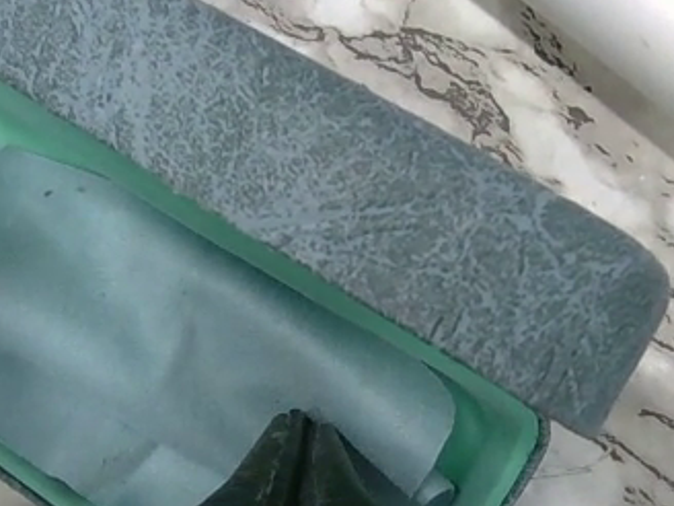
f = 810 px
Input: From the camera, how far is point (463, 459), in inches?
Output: 5.4
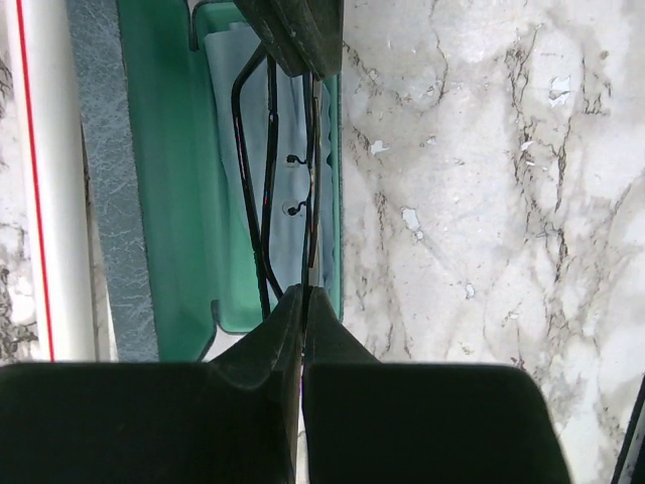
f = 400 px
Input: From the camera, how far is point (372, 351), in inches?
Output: 9.1
